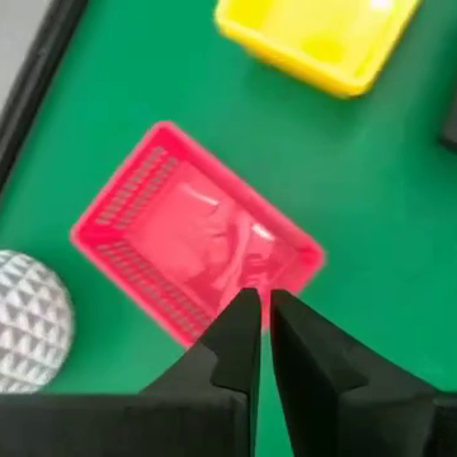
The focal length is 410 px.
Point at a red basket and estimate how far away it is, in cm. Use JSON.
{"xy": [180, 232], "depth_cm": 34.1}
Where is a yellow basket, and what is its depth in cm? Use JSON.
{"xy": [326, 39], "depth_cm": 32.2}
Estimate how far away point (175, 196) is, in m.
0.342
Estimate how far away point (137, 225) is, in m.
0.347
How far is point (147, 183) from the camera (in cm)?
32.6
